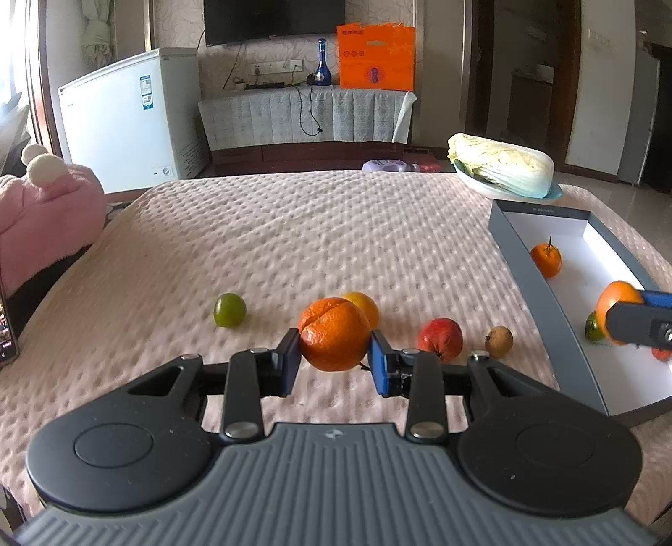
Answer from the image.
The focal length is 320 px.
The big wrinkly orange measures 33 millimetres across.
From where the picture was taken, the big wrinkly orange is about 142 millimetres away.
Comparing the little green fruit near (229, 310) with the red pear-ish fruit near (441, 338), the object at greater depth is the little green fruit.
